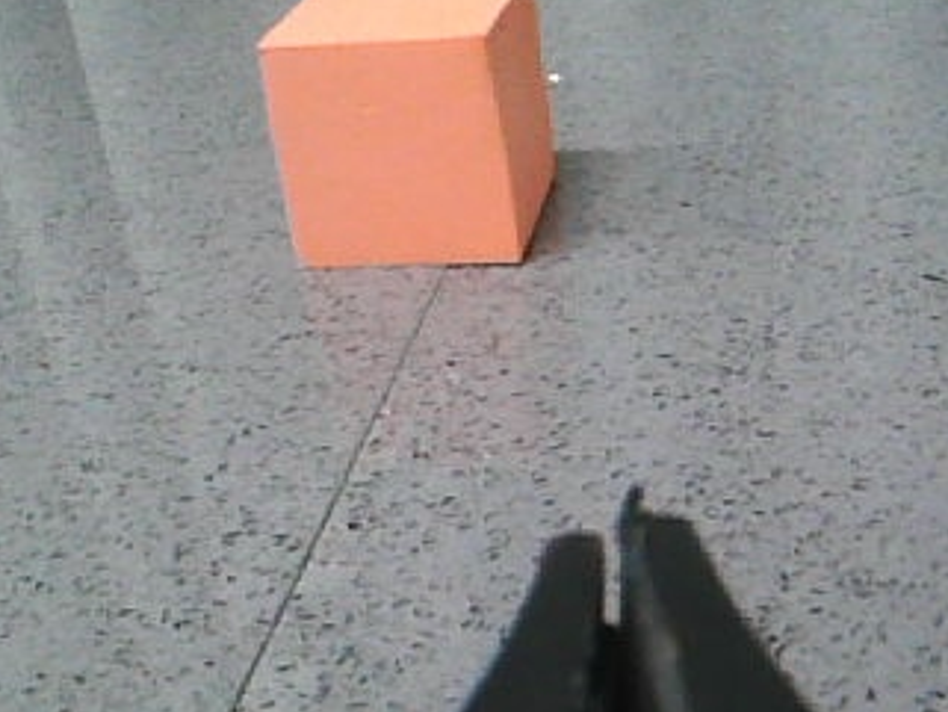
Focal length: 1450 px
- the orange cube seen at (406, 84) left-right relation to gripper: Left
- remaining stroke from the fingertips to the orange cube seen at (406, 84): 0.251 meters
